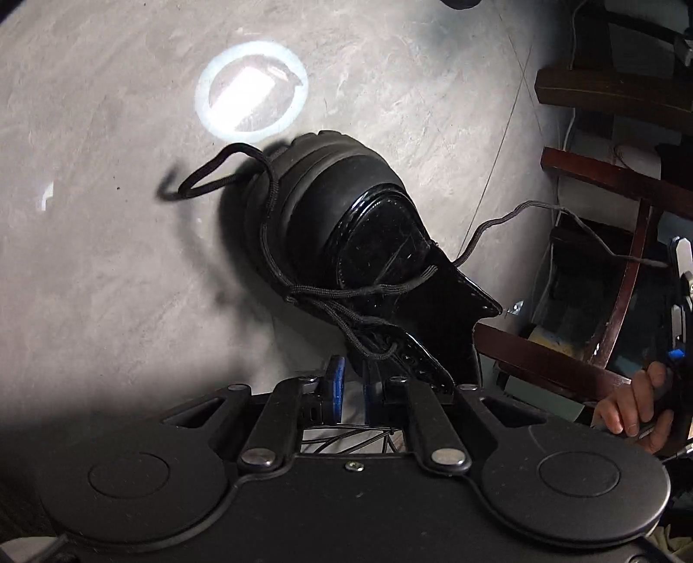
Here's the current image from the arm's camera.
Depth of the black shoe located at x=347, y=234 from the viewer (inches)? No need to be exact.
The camera sees the black shoe located at x=347, y=234 at a depth of 6 inches.
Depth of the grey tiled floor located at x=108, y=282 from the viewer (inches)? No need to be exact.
The camera sees the grey tiled floor located at x=108, y=282 at a depth of 5 inches.
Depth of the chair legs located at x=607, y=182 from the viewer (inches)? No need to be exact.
The camera sees the chair legs located at x=607, y=182 at a depth of 16 inches.
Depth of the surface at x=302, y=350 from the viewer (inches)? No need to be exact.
The camera sees the surface at x=302, y=350 at a depth of 10 inches.
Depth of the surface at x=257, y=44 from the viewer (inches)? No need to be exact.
The camera sees the surface at x=257, y=44 at a depth of 5 inches.
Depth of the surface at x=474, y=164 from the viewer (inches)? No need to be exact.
The camera sees the surface at x=474, y=164 at a depth of 13 inches.
